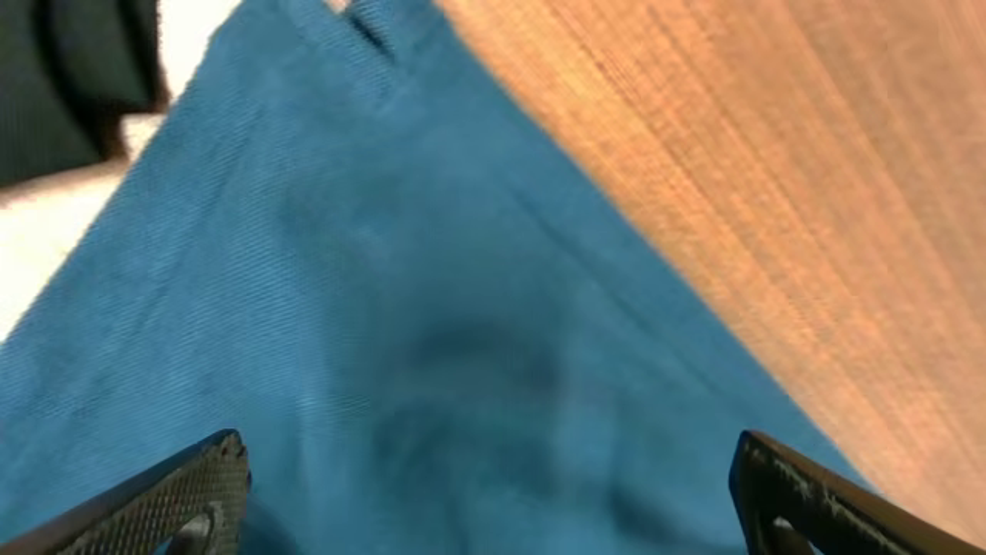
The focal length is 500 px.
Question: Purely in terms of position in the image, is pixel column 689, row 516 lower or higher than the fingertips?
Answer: In the image, pixel column 689, row 516 appears lower than the fingertips.

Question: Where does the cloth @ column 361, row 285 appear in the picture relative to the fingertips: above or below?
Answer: The cloth @ column 361, row 285 appears above the fingertips in the picture.

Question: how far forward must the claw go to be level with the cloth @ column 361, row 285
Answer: Approx. 6.0 cm.

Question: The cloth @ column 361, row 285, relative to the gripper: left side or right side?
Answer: It's left for the cloth @ column 361, row 285.

